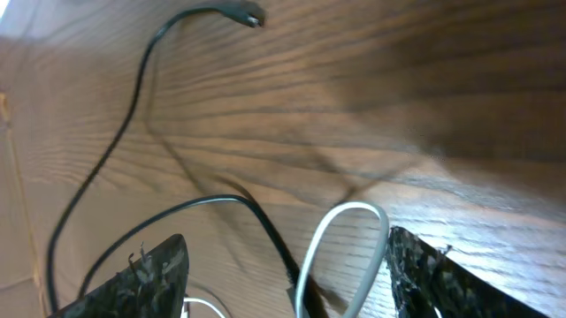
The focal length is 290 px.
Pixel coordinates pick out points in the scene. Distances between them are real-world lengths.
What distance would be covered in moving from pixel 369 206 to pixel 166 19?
21.2cm

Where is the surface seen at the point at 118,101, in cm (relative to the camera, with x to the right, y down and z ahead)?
(-17.5, -6.1, 30.7)

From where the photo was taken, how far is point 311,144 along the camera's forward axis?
161 millimetres

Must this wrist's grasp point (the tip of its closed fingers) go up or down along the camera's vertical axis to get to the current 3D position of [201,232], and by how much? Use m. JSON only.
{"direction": "down", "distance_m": 0.029}

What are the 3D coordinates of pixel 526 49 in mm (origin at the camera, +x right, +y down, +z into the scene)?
(87, -38, 100)

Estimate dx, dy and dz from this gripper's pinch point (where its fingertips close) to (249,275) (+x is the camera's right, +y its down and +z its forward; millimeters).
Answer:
(-22, 51, 115)

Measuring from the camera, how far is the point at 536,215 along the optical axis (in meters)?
0.105

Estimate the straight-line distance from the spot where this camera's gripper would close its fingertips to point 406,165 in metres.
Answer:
0.075

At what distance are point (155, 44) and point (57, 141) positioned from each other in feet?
1.146

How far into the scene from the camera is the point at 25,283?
0.715 meters

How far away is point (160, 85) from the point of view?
250mm

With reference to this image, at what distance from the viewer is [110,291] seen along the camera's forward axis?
0.061m

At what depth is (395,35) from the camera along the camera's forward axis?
0.414 ft

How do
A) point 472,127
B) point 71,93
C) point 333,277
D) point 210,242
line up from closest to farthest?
point 472,127 → point 333,277 → point 210,242 → point 71,93

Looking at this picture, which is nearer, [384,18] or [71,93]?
[384,18]

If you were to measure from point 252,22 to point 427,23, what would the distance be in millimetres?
101

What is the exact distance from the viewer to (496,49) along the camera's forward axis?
105mm

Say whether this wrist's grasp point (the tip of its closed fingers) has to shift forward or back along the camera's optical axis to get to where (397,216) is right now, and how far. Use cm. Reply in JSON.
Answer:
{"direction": "forward", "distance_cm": 4.2}

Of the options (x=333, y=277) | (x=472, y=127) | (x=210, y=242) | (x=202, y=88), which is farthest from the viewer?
(x=210, y=242)

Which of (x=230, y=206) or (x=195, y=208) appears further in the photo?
(x=195, y=208)

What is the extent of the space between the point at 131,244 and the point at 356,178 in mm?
302

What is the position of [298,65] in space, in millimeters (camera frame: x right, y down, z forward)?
(10, -51, 160)

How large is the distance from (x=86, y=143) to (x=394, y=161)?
404 mm

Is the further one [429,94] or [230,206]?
[230,206]

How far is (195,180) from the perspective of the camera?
23.6 centimetres

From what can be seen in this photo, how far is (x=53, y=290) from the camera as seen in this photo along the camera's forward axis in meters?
0.648

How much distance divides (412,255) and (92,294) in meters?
0.081
